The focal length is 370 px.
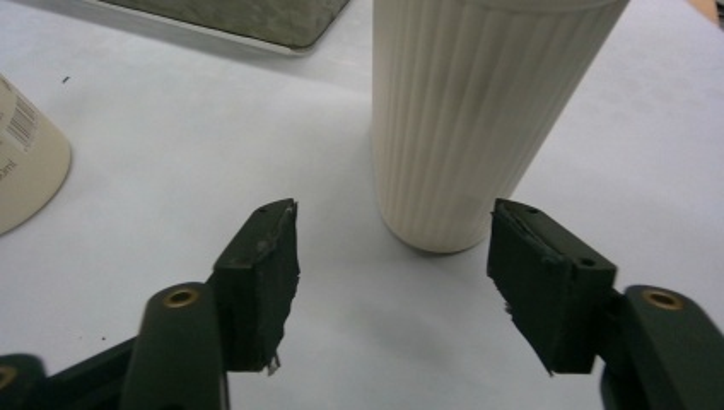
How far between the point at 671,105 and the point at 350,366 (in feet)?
0.760

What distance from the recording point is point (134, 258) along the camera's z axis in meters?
0.167

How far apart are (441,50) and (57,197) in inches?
7.84

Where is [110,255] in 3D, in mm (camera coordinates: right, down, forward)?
(-114, 23, 168)

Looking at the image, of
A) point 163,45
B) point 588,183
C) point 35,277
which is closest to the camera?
point 35,277

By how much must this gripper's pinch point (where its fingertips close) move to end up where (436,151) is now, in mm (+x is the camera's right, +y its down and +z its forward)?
(14, -25, 2)

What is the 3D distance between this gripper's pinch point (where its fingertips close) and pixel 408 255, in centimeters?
5.8

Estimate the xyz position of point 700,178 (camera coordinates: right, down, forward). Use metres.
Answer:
(0.173, -0.014, 0.187)

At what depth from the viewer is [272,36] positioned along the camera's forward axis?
0.760 ft

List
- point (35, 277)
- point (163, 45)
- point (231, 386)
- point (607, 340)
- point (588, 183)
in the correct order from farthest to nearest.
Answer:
point (163, 45)
point (588, 183)
point (35, 277)
point (231, 386)
point (607, 340)

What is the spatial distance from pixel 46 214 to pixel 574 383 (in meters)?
0.246

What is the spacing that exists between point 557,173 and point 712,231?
0.235 ft

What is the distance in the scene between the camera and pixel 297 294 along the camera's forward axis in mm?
158

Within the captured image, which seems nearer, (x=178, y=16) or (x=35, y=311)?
(x=35, y=311)

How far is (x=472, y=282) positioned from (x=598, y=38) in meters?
0.104

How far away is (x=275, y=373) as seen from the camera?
142 mm

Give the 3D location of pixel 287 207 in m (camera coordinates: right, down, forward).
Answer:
(-0.019, 0.000, 0.095)

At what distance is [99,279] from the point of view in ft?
0.532

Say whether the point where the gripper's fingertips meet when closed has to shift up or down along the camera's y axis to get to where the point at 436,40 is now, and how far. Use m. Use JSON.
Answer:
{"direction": "up", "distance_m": 0.047}

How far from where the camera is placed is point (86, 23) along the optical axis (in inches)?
10.30

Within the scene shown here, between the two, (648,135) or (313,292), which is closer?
(313,292)

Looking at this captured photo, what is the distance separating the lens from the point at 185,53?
0.791 ft

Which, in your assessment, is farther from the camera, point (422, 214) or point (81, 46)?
point (81, 46)

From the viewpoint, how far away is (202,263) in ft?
0.544

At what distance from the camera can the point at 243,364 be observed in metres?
0.074

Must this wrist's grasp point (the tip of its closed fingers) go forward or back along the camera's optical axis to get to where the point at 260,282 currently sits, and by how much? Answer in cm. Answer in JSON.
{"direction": "back", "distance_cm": 4.1}
